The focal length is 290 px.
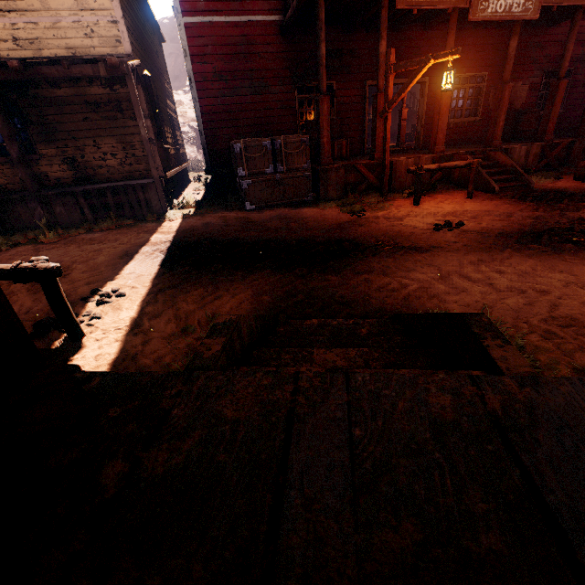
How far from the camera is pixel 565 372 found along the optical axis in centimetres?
213

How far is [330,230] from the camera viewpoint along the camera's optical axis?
5965mm

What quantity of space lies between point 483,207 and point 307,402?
25.0 ft

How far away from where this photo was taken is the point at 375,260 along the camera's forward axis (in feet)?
14.4

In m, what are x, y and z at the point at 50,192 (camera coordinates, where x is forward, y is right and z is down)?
(7.70, -6.36, -2.63)

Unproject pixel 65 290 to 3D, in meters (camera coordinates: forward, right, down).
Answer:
(4.33, -3.36, -0.03)

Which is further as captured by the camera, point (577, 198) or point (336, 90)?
point (336, 90)

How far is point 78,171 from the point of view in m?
9.25

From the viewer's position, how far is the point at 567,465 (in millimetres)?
629

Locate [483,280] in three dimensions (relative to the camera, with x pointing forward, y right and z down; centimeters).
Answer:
(355, 232, -15)

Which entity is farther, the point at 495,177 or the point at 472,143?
the point at 472,143

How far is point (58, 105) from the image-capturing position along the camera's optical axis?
8469 millimetres

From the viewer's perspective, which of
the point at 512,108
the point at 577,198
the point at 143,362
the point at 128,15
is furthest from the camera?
the point at 512,108

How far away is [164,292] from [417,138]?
458 inches

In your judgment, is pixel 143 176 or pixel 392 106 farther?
pixel 143 176

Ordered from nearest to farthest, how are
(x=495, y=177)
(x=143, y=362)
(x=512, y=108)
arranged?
1. (x=143, y=362)
2. (x=495, y=177)
3. (x=512, y=108)

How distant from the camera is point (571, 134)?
12734 millimetres

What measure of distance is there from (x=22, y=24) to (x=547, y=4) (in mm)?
13547

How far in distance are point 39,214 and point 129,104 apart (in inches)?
163

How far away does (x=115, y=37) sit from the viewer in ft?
26.7

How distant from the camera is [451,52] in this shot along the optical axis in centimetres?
596

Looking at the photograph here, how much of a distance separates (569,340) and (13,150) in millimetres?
11114

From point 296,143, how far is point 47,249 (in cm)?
658
